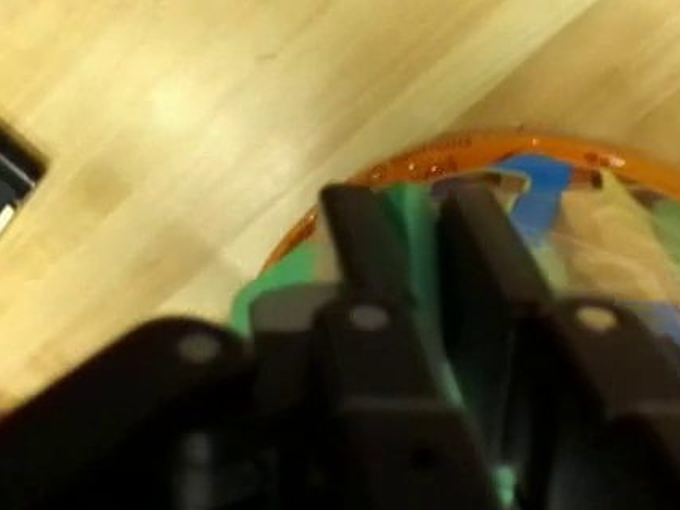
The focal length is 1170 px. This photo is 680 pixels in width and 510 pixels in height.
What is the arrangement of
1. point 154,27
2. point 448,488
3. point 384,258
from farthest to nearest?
1. point 154,27
2. point 384,258
3. point 448,488

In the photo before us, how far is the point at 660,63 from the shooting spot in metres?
0.53

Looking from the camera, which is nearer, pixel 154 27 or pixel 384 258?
pixel 384 258

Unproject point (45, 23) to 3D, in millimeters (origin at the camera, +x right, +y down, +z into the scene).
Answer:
(-152, -119, 585)

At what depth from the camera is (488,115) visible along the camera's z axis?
21.77 inches

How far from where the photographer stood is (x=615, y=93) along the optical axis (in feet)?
1.77

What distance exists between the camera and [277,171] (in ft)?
1.91

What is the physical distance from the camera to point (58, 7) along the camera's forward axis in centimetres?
58.1

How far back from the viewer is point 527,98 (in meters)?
0.55

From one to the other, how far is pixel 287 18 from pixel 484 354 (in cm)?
42.6

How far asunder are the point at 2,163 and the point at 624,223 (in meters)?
0.32

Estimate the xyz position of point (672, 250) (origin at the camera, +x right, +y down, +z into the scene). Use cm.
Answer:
(13.3, -0.3, 49.7)

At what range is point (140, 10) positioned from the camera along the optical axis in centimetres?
57.0

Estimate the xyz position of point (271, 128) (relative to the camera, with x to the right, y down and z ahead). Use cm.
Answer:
(-3.4, -6.3, 57.6)

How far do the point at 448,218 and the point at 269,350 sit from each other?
4.7 cm

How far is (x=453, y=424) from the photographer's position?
0.10 metres

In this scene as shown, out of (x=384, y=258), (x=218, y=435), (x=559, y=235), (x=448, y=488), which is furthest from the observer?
(x=559, y=235)

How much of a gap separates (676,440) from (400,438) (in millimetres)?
23

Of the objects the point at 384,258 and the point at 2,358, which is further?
the point at 2,358

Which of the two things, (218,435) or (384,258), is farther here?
(384,258)

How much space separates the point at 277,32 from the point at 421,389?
18.26 inches

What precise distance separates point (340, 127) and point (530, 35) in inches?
3.89

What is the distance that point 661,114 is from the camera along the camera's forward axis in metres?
0.54
